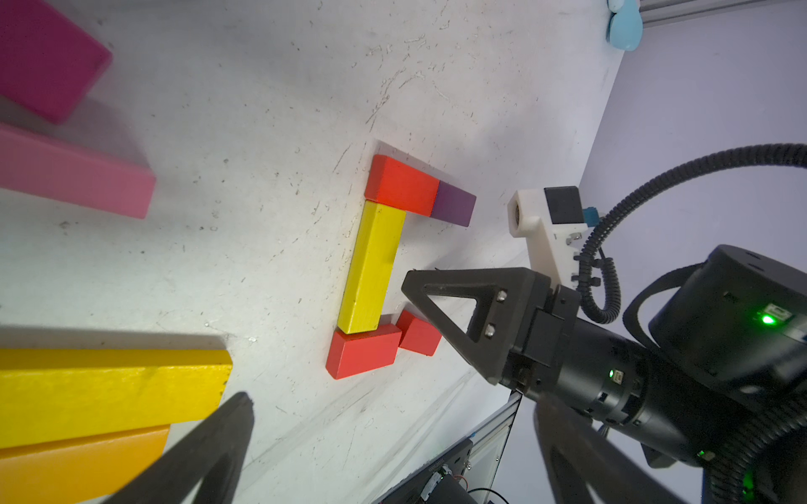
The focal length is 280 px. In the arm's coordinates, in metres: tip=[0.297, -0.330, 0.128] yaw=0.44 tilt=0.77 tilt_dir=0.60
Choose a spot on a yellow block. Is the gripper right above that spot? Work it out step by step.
Yellow block: pixel (371, 266)
Spot straight below the gripper: (271, 290)
Gap right in the picture ≈ 0.063 m
Gap up in the picture ≈ 0.001 m
Picture right, in the arm's axes = (cos(yaw), sin(yaw)) = (cos(0.44), sin(0.44)) = (0.905, 0.426)
Picture up, in the arm's axes = (-sin(yaw), cos(yaw)) = (-0.426, 0.905)
Move = gap right × picture right + gap up × picture up = 0.063 × (0.905, 0.426) + 0.001 × (-0.426, 0.905) = (0.057, 0.028) m
Goal = tip + move = (0.297, -0.330) + (0.057, 0.028) = (0.354, -0.302) m
Length of the move = √(0.057² + 0.028²) = 0.064 m
Lined up (within 0.02 m)? 0.064 ≥ 0.02, so no
